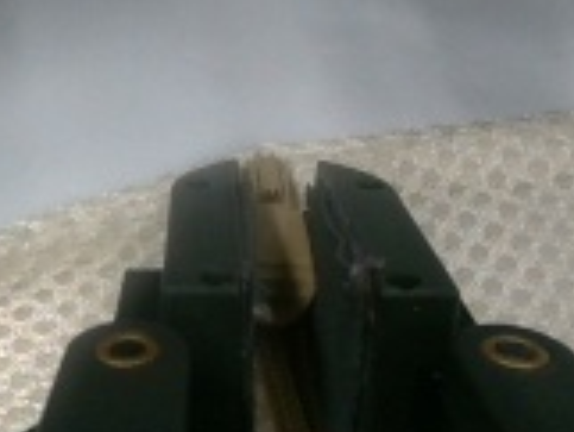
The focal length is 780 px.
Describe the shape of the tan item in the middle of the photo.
It is narrow and elongated, with a rounded lower end.

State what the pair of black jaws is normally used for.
Gripping and holding objects

Farther one, the spot at (272, 237) or the point at (26, 51)?
point at (26, 51)

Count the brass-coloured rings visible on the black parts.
There are two brass-coloured rings.

